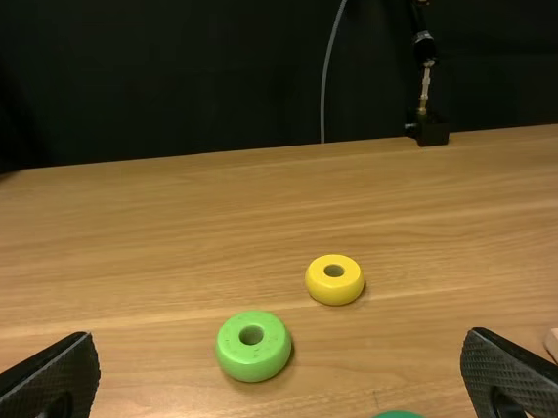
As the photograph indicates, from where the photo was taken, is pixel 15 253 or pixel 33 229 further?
pixel 33 229

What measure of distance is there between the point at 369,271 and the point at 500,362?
0.277 metres

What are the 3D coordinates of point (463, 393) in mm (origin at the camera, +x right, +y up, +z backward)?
(116, -115, -237)

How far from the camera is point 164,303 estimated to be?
0.321 meters

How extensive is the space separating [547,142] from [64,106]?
77.9cm

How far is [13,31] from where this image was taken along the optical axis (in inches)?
23.10

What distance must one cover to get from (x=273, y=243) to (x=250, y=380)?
0.161 metres

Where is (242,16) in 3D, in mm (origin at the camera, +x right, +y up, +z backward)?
(-57, 306, -607)

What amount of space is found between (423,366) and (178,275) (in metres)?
0.218

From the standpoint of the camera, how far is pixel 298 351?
27.2cm

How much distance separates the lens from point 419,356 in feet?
0.860

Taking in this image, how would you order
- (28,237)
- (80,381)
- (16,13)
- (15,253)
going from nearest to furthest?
(80,381), (15,253), (28,237), (16,13)

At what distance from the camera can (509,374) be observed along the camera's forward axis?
66mm

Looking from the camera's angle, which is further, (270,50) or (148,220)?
(270,50)

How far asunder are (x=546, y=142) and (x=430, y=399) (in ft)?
1.653

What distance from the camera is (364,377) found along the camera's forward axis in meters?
0.251

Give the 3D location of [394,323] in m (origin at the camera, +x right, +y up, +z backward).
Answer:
(0.087, -0.087, -0.289)

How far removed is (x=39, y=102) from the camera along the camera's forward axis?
0.643m

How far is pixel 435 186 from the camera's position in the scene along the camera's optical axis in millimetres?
473

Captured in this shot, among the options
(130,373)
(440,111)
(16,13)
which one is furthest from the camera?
(440,111)

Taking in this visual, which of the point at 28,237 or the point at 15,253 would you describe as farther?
the point at 28,237

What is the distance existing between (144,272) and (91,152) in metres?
0.437

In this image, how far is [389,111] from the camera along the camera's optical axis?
0.696 meters
